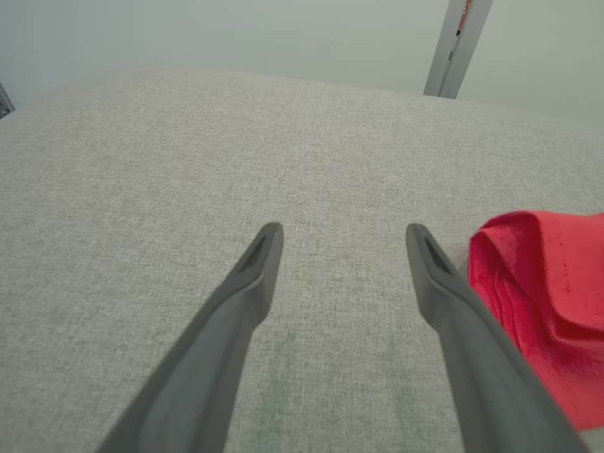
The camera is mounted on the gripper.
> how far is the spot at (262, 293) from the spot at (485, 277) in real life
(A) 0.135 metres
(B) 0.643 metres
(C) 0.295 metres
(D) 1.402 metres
A
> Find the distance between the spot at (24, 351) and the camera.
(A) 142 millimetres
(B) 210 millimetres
A
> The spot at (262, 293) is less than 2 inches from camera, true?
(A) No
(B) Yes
A
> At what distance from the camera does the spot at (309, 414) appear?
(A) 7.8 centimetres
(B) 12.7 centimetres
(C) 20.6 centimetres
B
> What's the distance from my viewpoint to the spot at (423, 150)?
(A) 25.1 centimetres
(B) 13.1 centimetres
A
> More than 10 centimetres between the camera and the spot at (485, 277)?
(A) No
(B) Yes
B
